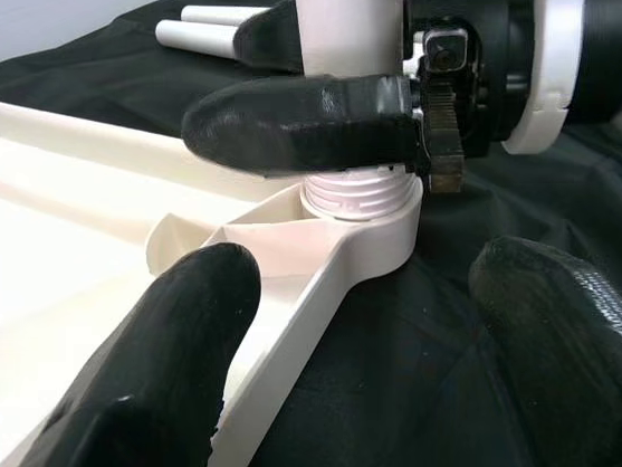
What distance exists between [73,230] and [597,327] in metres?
0.26

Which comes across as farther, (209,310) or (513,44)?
(513,44)

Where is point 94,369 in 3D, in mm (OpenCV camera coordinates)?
(-30, 19, 63)

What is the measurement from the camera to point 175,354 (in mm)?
65

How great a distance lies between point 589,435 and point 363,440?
4.67 inches

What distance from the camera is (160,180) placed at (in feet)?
0.88

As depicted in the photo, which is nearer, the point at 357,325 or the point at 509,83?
the point at 509,83

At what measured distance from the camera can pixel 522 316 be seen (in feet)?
0.25

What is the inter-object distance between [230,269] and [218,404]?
0.03 m

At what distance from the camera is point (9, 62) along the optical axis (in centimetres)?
50.7

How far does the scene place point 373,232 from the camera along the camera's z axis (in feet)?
0.64

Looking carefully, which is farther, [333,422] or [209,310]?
[333,422]

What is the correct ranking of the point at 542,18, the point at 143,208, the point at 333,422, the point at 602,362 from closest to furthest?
the point at 602,362
the point at 542,18
the point at 333,422
the point at 143,208

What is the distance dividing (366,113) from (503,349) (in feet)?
0.21

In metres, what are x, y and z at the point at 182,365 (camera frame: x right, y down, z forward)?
(-0.018, 0.019, 0.065)

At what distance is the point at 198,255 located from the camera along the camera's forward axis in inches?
3.48

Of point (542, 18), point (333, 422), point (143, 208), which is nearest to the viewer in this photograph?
point (542, 18)

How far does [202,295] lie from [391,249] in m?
0.14

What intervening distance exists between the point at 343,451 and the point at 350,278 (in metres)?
0.07

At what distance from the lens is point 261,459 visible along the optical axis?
0.537 ft

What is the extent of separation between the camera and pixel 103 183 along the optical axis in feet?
0.90

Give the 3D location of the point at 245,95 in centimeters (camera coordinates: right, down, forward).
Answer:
(-1.7, -3.6, 11.9)

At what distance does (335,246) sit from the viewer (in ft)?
0.63
